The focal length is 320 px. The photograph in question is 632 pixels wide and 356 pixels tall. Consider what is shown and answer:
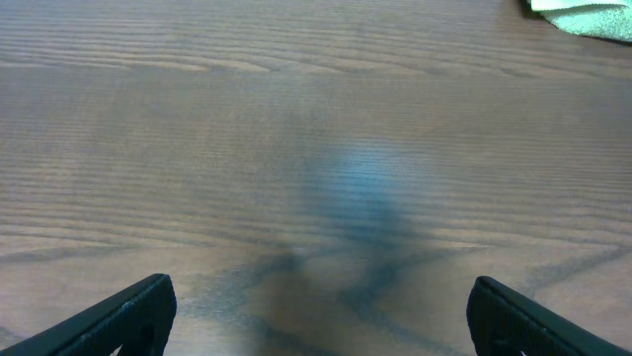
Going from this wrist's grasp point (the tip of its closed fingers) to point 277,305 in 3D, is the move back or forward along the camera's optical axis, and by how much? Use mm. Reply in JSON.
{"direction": "forward", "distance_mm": 114}

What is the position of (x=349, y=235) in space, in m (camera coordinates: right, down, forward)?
(0.022, 0.042, 0.235)

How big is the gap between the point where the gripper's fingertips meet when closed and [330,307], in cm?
12.5

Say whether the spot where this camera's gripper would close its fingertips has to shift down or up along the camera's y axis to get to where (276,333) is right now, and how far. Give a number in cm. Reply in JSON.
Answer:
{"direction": "down", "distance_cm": 6.4}

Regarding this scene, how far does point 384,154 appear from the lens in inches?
10.71

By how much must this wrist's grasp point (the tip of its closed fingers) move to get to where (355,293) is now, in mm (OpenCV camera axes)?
(25, 43, 119)

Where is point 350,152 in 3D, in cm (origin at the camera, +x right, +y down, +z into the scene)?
(2.7, -2.2, 27.2)

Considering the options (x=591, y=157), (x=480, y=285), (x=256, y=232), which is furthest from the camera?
(x=591, y=157)

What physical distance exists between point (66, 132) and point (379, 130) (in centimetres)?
27.2

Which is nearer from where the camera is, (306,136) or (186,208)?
(186,208)

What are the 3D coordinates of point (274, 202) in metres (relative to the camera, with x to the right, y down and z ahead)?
(-0.034, 0.018, 0.247)

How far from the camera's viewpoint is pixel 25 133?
0.272 metres

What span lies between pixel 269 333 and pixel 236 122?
0.175m

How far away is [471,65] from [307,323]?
298 mm

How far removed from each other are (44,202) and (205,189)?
0.395ft

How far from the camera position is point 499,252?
0.760 feet

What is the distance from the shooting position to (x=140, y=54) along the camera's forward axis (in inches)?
12.79

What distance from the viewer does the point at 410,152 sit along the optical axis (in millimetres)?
274

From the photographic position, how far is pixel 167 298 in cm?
9.2

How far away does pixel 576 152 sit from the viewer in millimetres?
279

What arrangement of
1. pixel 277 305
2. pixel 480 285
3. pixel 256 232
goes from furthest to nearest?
1. pixel 256 232
2. pixel 277 305
3. pixel 480 285

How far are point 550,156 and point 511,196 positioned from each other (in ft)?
0.202

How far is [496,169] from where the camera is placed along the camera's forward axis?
10.55 inches

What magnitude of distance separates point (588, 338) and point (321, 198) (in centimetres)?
19.6

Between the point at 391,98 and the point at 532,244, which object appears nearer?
the point at 532,244

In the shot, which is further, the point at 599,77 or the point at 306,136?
the point at 599,77

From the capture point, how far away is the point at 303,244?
0.230 meters
